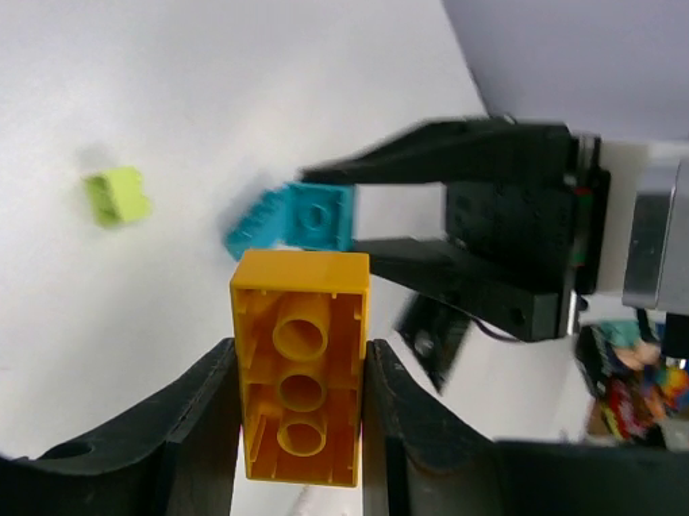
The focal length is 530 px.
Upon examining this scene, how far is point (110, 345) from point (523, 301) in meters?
0.25

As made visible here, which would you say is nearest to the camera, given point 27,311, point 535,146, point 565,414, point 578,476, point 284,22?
point 578,476

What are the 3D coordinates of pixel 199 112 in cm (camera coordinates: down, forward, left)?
(-10.4, 37.9, 10.4)

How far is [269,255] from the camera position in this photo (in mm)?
126

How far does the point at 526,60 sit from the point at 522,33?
36mm

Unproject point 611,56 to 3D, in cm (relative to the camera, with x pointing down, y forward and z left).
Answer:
(-23.8, 65.3, -31.4)

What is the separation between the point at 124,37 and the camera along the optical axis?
1.113 ft

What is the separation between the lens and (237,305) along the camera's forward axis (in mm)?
118

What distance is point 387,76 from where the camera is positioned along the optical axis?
0.55m

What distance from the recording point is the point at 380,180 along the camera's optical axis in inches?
9.38

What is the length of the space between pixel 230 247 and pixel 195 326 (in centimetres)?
6.3

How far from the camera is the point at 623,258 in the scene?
0.664 feet

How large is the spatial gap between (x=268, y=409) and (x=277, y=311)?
0.098ft

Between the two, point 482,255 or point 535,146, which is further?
point 482,255

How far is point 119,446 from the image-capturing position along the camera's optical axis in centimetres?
7.2

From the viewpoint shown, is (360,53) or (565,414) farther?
(565,414)

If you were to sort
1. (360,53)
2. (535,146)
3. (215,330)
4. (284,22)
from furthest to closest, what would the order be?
(360,53), (284,22), (215,330), (535,146)

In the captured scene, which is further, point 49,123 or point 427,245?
point 49,123

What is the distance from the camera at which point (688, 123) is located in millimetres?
666

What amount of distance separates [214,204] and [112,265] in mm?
90

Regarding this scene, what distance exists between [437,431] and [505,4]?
0.69 metres

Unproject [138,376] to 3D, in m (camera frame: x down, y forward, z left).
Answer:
(0.078, 0.335, 0.135)

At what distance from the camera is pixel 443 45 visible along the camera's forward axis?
0.64 meters
